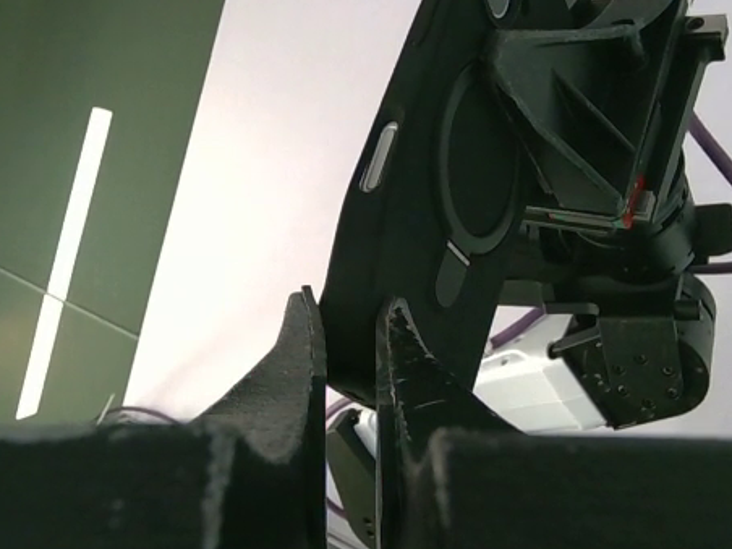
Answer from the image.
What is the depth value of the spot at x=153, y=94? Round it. It's about 124 cm away.
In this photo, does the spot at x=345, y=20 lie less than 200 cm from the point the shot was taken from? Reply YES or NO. YES.
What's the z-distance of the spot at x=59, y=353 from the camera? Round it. About 137 cm.
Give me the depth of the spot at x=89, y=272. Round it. Around 133 cm.
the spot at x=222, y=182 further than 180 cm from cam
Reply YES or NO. NO.
